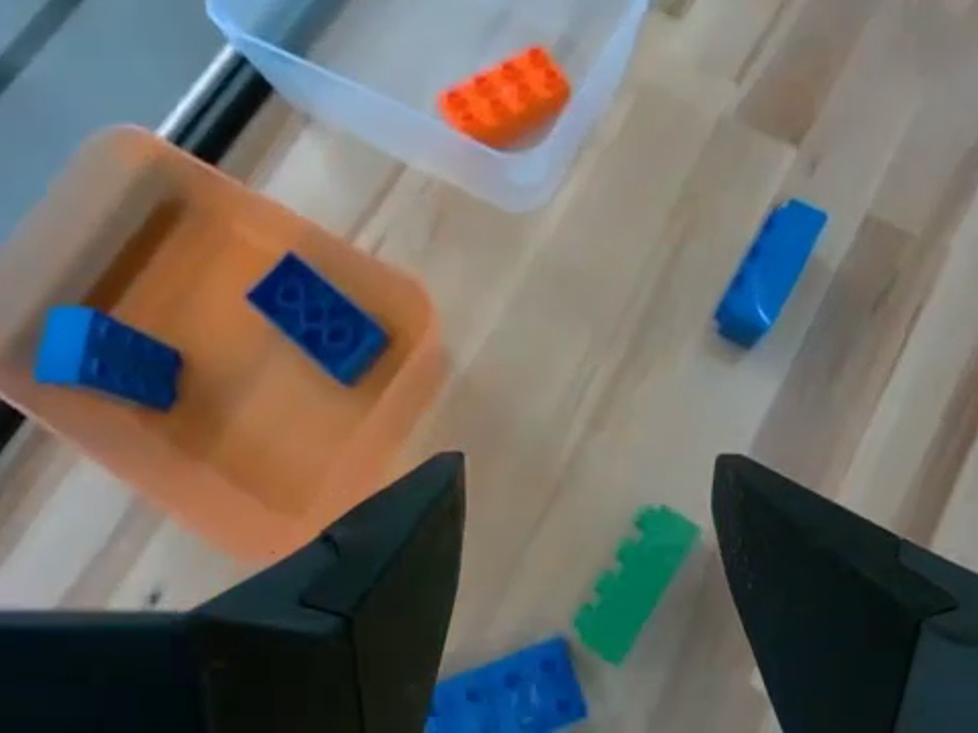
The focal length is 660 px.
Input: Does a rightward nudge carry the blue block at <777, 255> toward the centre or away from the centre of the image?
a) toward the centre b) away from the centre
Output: b)
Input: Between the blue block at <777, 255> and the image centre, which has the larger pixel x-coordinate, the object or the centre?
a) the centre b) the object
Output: b)
